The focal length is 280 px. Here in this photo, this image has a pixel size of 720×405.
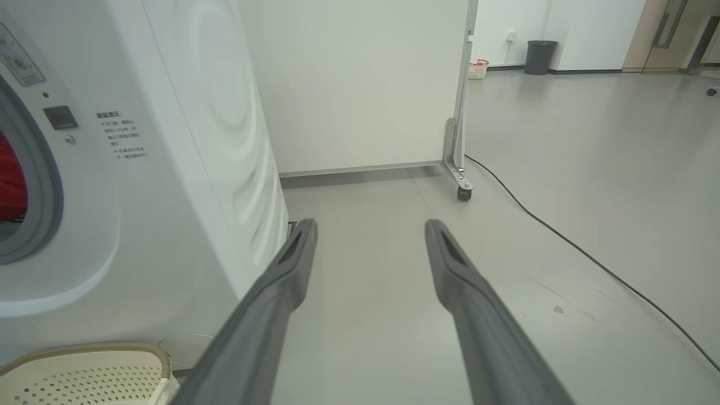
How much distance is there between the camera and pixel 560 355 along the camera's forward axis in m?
0.48

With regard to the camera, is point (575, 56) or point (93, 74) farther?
point (575, 56)

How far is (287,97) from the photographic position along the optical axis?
0.80m

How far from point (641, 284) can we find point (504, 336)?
81.8 centimetres

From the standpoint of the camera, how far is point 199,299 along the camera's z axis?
369mm

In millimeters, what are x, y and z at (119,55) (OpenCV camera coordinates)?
(-190, -134, 209)

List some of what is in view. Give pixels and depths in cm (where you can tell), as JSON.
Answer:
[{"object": "white wheeled panel", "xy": [360, 84], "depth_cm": 79.8}, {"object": "black cable", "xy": [562, 236]}]

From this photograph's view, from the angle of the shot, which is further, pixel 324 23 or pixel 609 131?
pixel 609 131

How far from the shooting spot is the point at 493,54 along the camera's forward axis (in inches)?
119.52

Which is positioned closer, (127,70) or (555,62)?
(127,70)

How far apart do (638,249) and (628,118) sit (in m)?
1.37

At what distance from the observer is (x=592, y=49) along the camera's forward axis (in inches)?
105.16

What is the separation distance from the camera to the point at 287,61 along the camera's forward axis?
743 mm

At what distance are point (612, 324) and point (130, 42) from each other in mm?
836

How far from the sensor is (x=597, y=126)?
143.7 cm

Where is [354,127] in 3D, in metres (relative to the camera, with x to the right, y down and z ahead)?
(-0.014, -0.308, 0.869)

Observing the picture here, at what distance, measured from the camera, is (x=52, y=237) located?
30.2 centimetres

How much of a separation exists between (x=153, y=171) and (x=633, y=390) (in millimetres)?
751
